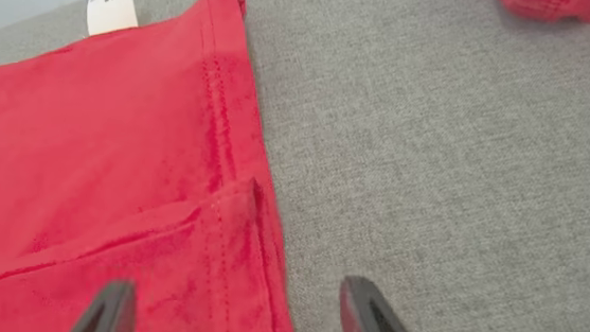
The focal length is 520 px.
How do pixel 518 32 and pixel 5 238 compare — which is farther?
pixel 518 32

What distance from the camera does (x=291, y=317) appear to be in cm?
14.6

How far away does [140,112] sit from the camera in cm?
21.7

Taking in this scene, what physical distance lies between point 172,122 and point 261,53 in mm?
56

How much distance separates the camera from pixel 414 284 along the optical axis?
5.85 inches

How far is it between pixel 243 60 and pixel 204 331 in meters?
0.12

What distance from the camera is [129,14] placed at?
26.9cm

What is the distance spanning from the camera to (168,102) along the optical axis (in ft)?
0.71

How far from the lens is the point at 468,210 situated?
163 millimetres

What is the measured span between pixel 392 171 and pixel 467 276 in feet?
0.15

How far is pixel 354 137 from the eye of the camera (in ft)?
0.63

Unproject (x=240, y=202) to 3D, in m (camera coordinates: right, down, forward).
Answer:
(-0.017, 0.012, 0.165)

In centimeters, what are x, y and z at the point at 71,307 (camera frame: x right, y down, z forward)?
(-6.9, 4.3, 15.3)

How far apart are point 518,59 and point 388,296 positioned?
110 millimetres

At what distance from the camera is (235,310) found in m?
0.14

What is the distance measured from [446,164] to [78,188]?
13.1cm

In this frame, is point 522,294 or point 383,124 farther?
point 383,124

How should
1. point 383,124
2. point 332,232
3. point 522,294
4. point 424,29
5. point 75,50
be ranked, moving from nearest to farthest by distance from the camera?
point 522,294 < point 332,232 < point 383,124 < point 424,29 < point 75,50

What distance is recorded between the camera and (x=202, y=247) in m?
0.16

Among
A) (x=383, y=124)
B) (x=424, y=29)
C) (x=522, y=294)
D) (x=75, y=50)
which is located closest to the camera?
(x=522, y=294)

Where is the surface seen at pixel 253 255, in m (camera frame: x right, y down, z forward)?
(-0.012, 0.026, 0.152)

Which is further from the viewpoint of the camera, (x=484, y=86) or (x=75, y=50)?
(x=75, y=50)

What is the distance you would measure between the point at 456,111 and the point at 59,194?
0.15m
